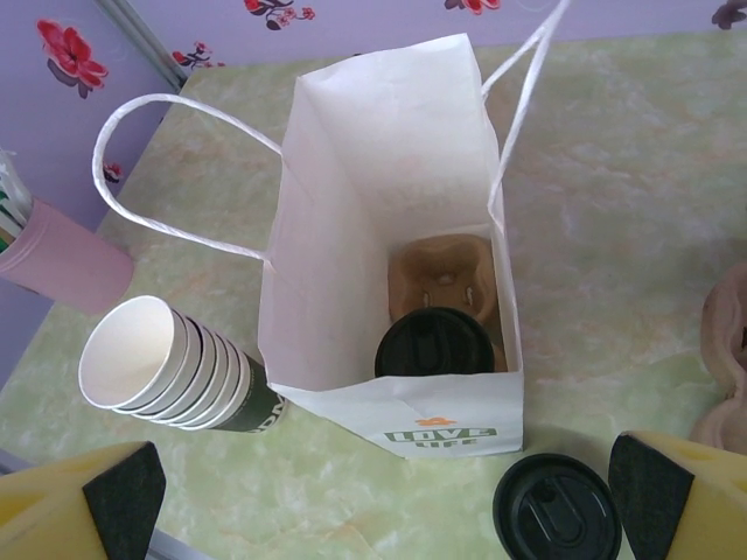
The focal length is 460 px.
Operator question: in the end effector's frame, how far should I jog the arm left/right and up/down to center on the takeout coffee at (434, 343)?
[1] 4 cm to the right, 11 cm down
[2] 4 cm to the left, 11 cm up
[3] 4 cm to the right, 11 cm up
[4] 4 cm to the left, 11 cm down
[1] 4 cm to the right, 11 cm down
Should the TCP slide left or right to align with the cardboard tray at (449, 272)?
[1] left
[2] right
[2] right
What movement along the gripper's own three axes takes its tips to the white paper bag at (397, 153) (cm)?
1 cm to the right, 1 cm up, 30 cm forward
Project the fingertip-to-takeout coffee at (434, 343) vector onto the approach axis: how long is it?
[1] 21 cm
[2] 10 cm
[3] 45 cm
[1] 21 cm
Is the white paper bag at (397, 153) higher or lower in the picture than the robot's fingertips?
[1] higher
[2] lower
[1] higher
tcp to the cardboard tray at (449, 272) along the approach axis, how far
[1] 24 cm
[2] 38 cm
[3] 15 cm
[2] 38 cm
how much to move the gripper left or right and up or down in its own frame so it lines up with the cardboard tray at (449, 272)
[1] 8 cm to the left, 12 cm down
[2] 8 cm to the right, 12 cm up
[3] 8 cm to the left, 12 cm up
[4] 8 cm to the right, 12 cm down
[4] 8 cm to the right, 12 cm down
